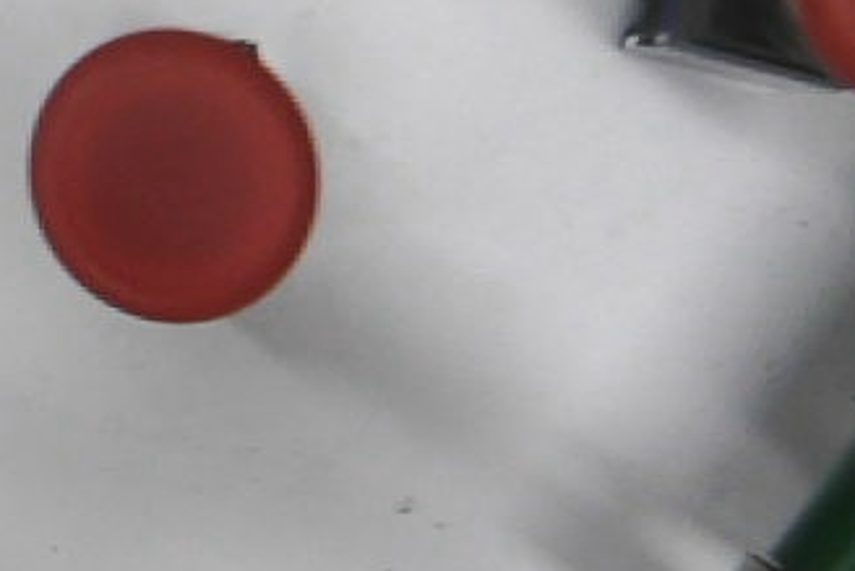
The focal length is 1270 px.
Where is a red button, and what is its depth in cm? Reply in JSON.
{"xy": [175, 157], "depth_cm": 16.6}
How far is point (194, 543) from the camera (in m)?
0.259
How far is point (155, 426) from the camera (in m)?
0.253
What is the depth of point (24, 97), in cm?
23.6
